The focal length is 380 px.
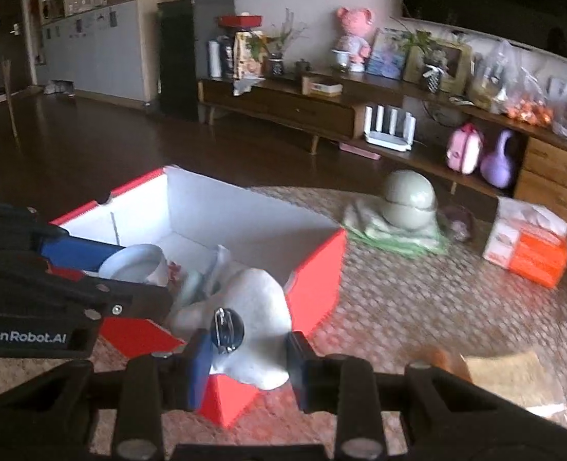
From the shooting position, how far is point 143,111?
9.601ft

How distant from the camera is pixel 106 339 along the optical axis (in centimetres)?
37.3

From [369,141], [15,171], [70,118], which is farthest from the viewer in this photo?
[70,118]

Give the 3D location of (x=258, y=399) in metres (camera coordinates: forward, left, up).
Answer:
(0.333, 0.022, -0.157)

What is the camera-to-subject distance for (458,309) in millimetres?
447

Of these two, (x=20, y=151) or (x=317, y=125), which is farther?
(x=20, y=151)

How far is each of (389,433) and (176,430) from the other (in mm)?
192

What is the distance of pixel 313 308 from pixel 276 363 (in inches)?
10.01

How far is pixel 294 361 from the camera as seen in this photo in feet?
0.393

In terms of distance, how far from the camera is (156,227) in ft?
1.755

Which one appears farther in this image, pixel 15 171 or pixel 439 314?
pixel 15 171

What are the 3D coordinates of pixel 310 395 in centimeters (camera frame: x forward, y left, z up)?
(10.1, -0.8, -4.6)

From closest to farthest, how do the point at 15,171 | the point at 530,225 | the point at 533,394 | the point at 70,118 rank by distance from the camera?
the point at 533,394
the point at 530,225
the point at 15,171
the point at 70,118

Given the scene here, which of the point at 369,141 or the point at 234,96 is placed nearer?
the point at 369,141

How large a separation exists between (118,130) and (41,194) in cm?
94.0

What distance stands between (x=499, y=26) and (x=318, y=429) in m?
1.838

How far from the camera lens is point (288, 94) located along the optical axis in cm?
202.6

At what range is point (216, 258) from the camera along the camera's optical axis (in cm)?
40.5

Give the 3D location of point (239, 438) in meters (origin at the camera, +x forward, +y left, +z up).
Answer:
(0.296, 0.036, -0.180)

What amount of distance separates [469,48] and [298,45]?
3.474 ft

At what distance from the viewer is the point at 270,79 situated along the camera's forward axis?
2.223m

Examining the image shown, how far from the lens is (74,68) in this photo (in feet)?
11.373

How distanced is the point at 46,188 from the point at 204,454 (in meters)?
2.259
